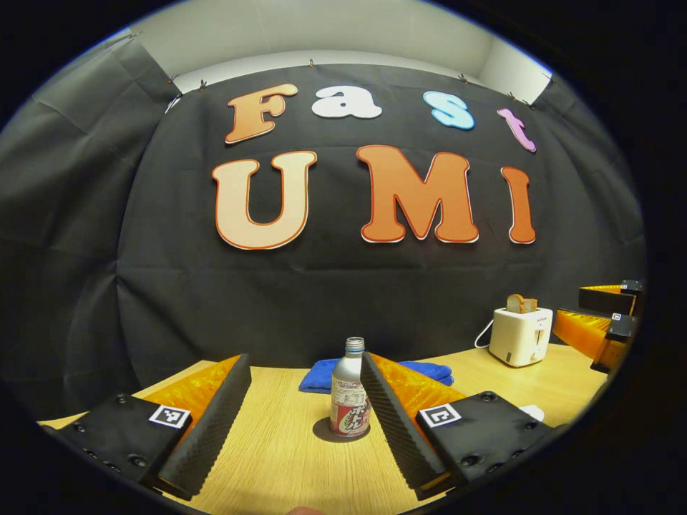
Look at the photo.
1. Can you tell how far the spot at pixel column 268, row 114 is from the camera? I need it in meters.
approximately 0.588 m
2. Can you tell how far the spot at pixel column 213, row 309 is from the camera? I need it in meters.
approximately 0.522 m
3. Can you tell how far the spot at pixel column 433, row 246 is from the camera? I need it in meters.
approximately 0.579 m
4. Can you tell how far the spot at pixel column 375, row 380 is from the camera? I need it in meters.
approximately 0.111 m
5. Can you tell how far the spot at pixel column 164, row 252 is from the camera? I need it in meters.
approximately 0.494 m
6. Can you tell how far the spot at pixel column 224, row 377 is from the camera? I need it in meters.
approximately 0.096 m
